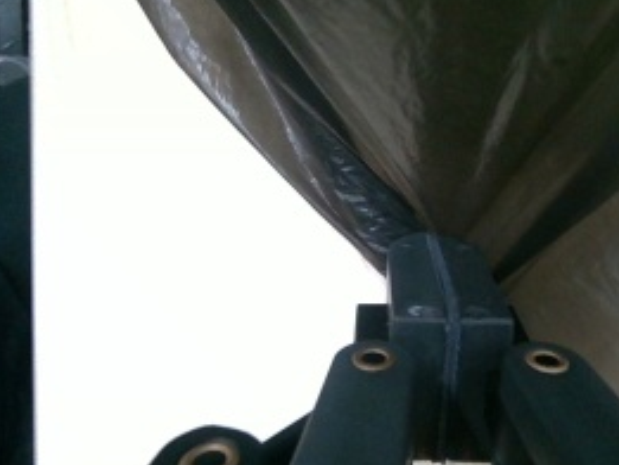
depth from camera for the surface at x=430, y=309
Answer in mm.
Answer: 76 millimetres
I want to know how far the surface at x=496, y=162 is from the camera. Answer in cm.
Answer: 11.2 centimetres
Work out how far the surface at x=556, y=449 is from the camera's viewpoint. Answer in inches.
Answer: 2.0 inches
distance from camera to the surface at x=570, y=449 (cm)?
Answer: 5.1 centimetres
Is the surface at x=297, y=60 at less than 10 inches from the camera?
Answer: yep
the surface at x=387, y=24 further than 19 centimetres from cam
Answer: nope
